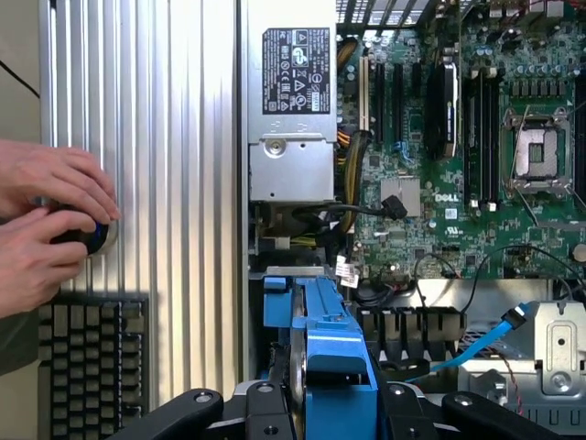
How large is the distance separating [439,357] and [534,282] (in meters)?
0.18

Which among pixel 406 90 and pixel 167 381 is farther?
pixel 167 381

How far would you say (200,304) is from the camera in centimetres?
44.7

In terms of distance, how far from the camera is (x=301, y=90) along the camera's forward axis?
268 millimetres

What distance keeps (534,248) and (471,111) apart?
0.17 meters

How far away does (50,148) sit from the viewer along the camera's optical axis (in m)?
0.40

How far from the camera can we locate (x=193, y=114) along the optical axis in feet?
1.46

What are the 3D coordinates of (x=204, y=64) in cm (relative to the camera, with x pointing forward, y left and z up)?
(44.2, 10.8, 19.7)

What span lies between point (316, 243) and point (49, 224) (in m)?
0.27

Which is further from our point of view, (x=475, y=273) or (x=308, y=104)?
(x=475, y=273)

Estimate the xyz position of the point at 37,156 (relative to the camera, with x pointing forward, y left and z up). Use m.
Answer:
(0.378, 0.271, 0.072)

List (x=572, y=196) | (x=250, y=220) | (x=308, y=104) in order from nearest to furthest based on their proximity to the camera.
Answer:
(x=308, y=104)
(x=250, y=220)
(x=572, y=196)

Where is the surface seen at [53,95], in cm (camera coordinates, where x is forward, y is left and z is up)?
(44.7, 30.0, 16.1)

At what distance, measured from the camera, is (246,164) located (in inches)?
10.56

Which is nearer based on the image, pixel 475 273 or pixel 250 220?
pixel 250 220

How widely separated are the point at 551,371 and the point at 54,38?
2.184 feet

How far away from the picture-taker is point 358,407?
0.11m

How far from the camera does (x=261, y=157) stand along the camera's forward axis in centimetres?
27.1

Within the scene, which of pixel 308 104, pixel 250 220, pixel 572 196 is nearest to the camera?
pixel 308 104

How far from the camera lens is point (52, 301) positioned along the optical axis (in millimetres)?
424

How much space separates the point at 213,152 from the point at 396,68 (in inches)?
9.32

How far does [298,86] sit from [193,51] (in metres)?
0.24

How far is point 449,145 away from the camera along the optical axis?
34.5 cm
